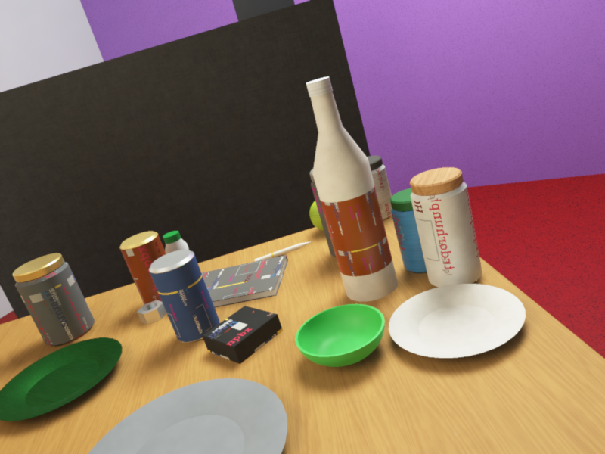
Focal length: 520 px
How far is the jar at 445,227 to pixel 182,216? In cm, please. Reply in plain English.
The real-world distance between the jar at 445,227 and pixel 182,216 is approximately 86.9 cm.
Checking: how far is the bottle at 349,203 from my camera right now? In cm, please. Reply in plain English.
Looking through the camera, the bottle at 349,203 is about 67.1 cm away.
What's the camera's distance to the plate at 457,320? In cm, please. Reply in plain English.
The estimated depth of the plate at 457,320 from the camera is 61.3 cm.
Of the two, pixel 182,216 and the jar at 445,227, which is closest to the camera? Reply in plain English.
Of the two, pixel 182,216 and the jar at 445,227, the one nearest the camera is the jar at 445,227.
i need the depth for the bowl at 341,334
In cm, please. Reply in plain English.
Measured from the camera, the bowl at 341,334 is 65.0 cm away.
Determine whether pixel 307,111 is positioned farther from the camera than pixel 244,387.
yep
